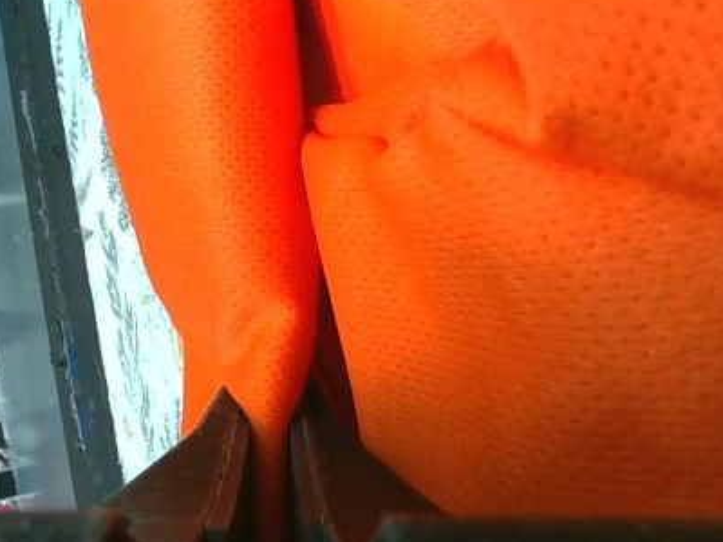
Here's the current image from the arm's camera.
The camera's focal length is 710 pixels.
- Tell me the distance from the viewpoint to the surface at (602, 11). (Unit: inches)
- ~3 inches
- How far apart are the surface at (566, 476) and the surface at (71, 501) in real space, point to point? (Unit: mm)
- ~428 millimeters
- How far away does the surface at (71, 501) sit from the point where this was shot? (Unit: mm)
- ~434 millimeters
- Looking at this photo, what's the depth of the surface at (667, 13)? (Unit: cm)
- ~7 centimeters
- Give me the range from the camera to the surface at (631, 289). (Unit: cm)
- ~7 centimeters
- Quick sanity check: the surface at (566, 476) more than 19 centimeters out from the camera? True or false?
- false
